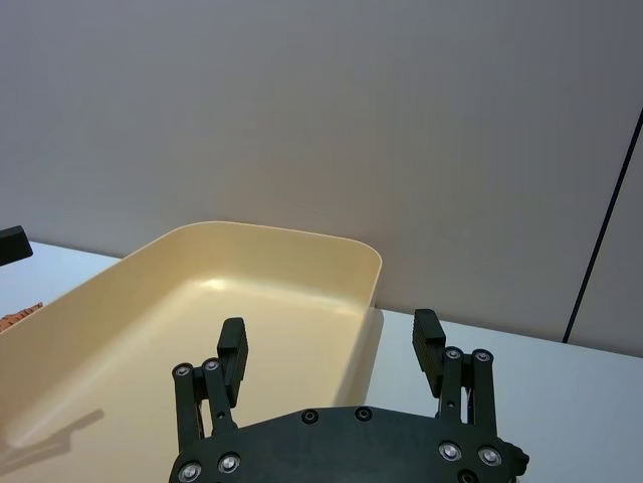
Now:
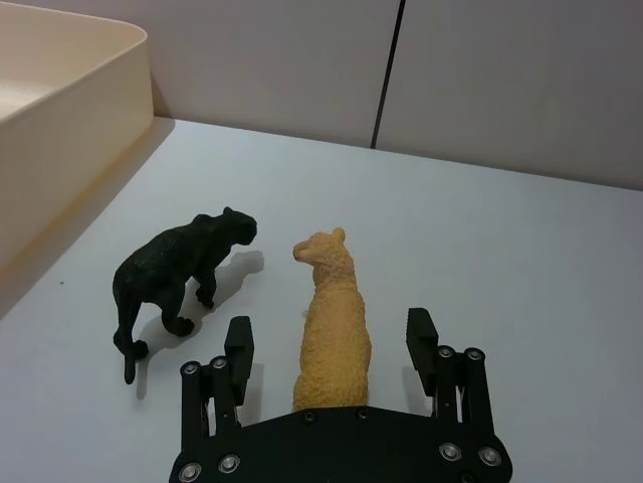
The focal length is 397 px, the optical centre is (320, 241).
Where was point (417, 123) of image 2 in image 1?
[617, 325]
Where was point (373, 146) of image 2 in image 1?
[564, 341]
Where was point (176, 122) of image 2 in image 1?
[382, 312]
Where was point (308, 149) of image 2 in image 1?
[508, 345]
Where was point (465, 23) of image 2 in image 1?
out of view
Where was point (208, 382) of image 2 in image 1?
on the gripper
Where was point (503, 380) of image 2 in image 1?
out of view
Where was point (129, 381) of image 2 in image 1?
out of view
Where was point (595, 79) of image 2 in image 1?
out of view
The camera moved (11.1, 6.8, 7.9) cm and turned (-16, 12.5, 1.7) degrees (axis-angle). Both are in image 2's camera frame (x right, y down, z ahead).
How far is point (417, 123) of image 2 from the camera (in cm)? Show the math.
In image 1: (617, 325)
Lens distortion: small
With the camera's turn undone = (617, 325) rotated by (16, -12.5, -1.7) degrees = (496, 203)
Parallax in y = 203 − 123 = 80 px
Pixels from centre = 203 − 241 = -38 px
Depth = (focal length × move down − pixels from centre × move ahead) ÷ parallax = (397 × 6.8 − (-38) × 7.9) ÷ 80 = (2699.6 − (-300.2)) ÷ 80 = 2999.8 ÷ 80 = 37.5 cm
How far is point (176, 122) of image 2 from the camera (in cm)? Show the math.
In image 1: (382, 312)
Lens distortion: small
With the camera's turn undone = (382, 312) rotated by (16, -12.5, -1.7) degrees = (295, 199)
Parallax in x = 295 − 176 = 119 px
Pixels from centre = 295 − 320 = -25 px
Depth = (focal length × move right − pixels from centre × move ahead) ÷ parallax = (397 × 11.1 − (-25) × 7.9) ÷ 119 = (4406.7 − (-197.5)) ÷ 119 = 4604.2 ÷ 119 = 38.7 cm
